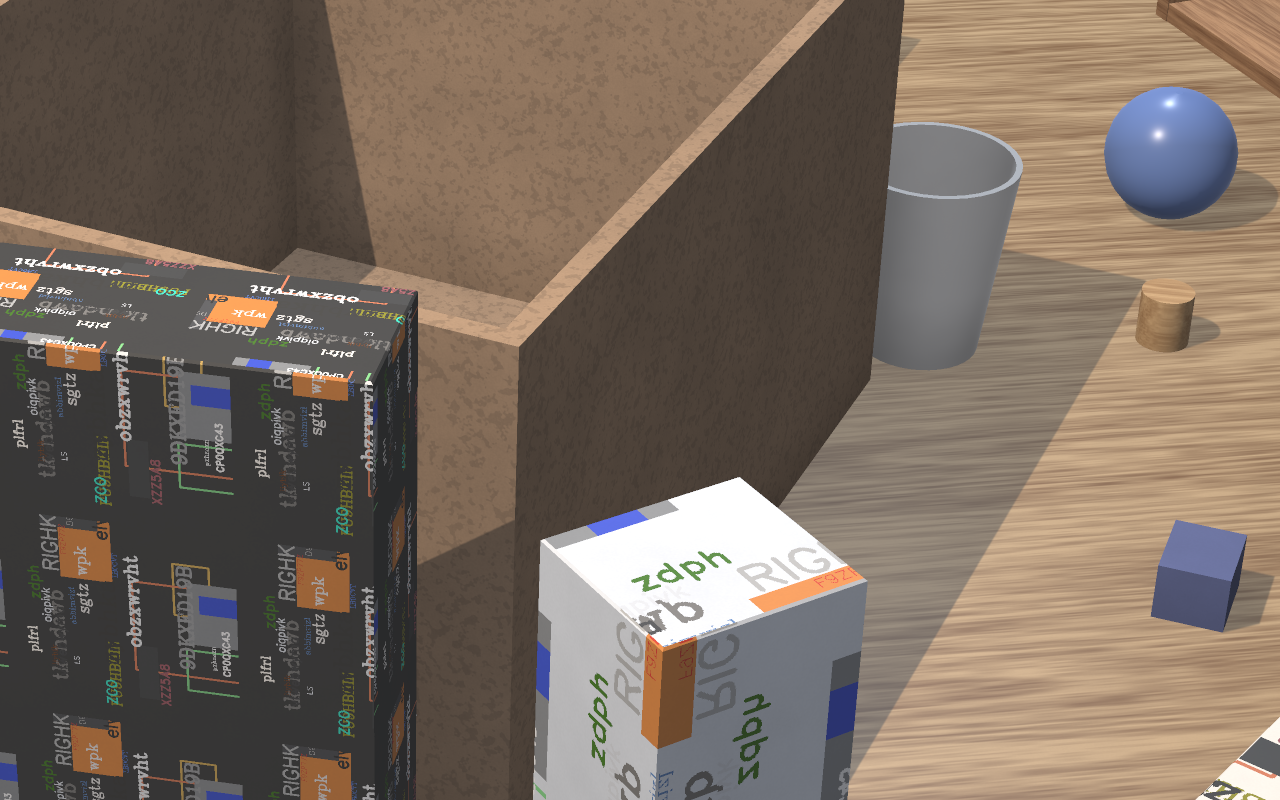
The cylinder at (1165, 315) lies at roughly 1.44 m from the camera.
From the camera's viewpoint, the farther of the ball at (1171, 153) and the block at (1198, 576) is the ball.
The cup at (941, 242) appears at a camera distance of 1.38 m.
